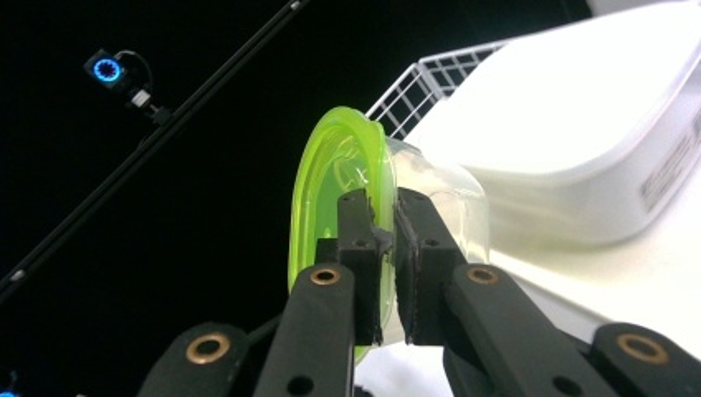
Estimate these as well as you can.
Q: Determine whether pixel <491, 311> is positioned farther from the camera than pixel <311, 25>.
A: No
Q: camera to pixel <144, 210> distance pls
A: 42.6in
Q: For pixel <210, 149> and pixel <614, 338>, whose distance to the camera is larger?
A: Pixel <210, 149>
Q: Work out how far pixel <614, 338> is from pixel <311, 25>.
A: 48.2in
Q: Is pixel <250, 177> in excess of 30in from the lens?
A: Yes
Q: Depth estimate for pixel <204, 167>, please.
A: 44.1in
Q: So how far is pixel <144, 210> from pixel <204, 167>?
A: 8.5in
